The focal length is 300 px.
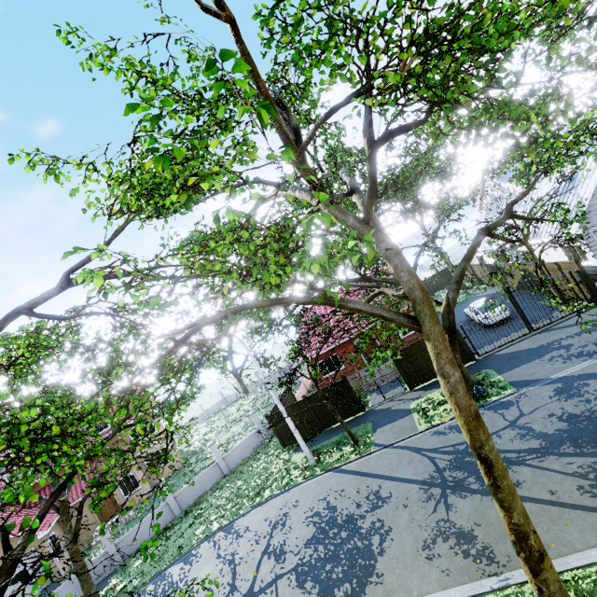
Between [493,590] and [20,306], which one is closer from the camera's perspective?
[20,306]

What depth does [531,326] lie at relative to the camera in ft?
53.2

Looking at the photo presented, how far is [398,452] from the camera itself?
1336cm

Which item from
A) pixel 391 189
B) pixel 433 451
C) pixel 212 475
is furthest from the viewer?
pixel 212 475

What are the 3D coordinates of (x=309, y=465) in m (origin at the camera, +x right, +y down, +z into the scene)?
(0.59, 9.20, 16.48)

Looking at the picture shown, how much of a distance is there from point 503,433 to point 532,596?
552cm

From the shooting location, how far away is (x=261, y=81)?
5.74 metres

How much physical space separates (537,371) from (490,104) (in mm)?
12911

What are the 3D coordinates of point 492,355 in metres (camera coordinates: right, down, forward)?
(10.71, 3.17, 16.52)

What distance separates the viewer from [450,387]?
18.7 feet

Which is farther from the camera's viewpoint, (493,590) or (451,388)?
(493,590)

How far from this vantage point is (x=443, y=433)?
1294cm

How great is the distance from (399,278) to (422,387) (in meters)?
13.8

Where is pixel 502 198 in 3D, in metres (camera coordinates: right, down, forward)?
(19.20, -9.45, 28.12)

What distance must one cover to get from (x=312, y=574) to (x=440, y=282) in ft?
116

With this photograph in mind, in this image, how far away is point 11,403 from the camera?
4.08 metres

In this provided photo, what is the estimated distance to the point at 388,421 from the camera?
16141 mm

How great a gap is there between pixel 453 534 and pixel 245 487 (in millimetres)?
13114

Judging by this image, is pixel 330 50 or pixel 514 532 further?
pixel 514 532

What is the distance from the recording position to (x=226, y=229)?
3.19 m

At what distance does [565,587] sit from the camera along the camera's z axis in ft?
20.5

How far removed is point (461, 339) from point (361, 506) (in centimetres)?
1035

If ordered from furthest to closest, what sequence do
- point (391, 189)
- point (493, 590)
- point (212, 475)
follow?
1. point (212, 475)
2. point (391, 189)
3. point (493, 590)
